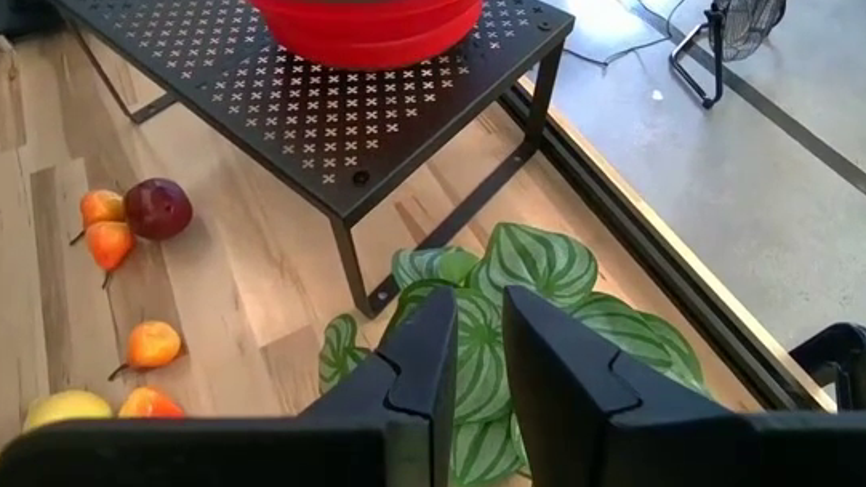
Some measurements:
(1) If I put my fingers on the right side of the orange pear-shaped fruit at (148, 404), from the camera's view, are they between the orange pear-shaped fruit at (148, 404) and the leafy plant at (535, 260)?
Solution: yes
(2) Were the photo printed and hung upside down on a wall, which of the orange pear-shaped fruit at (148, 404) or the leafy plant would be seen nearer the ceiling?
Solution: the orange pear-shaped fruit
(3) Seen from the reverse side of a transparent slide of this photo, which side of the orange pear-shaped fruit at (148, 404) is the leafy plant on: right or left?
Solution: left
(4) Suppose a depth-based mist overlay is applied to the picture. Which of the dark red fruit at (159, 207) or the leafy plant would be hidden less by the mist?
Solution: the leafy plant
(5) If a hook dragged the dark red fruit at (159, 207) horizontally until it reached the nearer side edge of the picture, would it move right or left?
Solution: left
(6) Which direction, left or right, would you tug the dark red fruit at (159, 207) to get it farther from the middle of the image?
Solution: left
